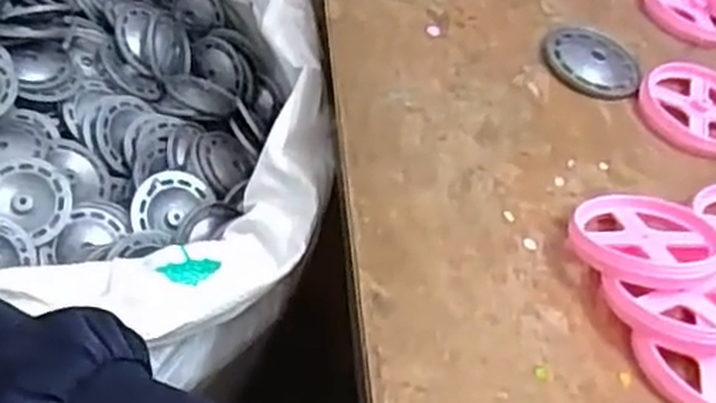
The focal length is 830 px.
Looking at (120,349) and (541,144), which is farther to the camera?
(541,144)

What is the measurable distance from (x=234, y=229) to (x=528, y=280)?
156 millimetres

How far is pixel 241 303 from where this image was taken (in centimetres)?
40.9

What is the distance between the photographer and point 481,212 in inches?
16.48

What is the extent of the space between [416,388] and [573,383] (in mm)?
69

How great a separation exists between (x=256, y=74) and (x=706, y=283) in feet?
1.18

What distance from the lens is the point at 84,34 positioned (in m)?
0.59

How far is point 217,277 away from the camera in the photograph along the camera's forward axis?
0.40 metres

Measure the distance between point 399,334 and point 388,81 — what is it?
160 millimetres

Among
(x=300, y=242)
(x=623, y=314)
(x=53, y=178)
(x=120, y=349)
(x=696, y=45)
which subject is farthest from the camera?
(x=696, y=45)

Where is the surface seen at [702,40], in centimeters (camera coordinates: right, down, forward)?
(21.4, -10.2, 56.6)

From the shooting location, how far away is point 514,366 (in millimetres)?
367

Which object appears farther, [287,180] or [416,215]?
[287,180]

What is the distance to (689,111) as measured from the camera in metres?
0.50

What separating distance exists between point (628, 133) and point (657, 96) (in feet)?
0.11

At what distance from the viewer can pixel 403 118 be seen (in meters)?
0.45

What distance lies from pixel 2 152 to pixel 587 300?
0.35 m

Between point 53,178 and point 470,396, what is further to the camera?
point 53,178

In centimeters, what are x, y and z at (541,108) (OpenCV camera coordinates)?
(10.0, -5.2, 48.5)

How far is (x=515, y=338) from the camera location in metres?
0.38

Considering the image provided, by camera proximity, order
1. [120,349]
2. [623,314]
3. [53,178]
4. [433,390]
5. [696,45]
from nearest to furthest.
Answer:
[120,349] < [433,390] < [623,314] < [53,178] < [696,45]

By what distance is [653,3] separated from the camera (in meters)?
0.57

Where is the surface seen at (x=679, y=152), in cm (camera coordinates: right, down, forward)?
(17.3, -2.7, 48.8)
